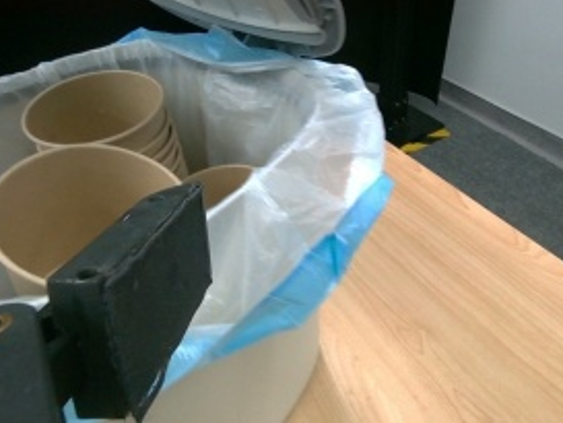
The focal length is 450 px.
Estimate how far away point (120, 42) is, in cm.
30.8
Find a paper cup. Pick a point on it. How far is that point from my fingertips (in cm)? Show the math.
Where the fingertips would meet: at (386, 201), depth: about 11.2 cm
Paper cup: at (102, 108), depth: about 28.1 cm
Ahead = object depth - fingertip depth = 28.1 - 11.2 = 16.9 cm
Right of the fingertips: about -16.6 cm
Down from the fingertips: about -4.9 cm
Straight-line distance = sqrt(ahead^2 + right^2 + down^2) = sqrt(16.9^2 + (-16.6)^2 + (-4.9)^2) = 24.2 cm
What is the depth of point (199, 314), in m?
0.172
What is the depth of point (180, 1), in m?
0.284
